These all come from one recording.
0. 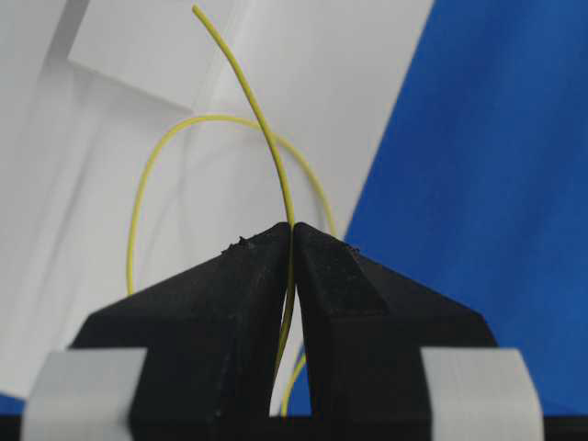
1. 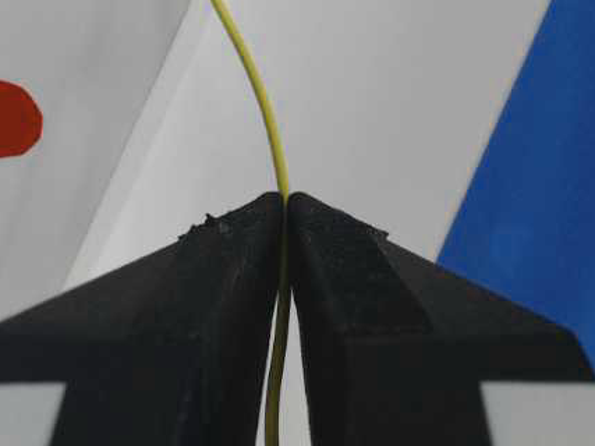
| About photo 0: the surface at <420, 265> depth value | 30.3cm |
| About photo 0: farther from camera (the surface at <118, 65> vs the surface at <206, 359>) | the surface at <118, 65> |
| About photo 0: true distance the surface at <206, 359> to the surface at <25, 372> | 22.6cm |
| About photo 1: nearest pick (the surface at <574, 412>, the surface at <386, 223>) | the surface at <574, 412> |
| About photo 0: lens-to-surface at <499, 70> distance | 30.3cm |
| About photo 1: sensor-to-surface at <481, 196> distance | 24.2cm |
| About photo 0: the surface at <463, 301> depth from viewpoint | 30.8cm |
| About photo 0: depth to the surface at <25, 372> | 26.1cm |
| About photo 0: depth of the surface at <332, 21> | 27.5cm |
